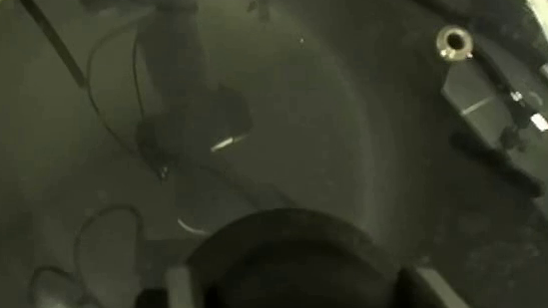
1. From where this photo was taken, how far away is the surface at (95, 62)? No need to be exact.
That's 0.20 m.
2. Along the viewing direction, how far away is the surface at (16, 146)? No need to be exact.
Roughly 0.20 m from the viewpoint.
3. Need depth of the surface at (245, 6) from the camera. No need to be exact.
The camera is 0.21 m from the surface at (245, 6).
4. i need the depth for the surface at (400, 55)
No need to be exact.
It's about 0.21 m away.
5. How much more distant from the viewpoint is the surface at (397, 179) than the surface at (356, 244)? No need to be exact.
The gap is 0.05 m.
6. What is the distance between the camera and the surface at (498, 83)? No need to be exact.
I'd estimate 0.21 m.
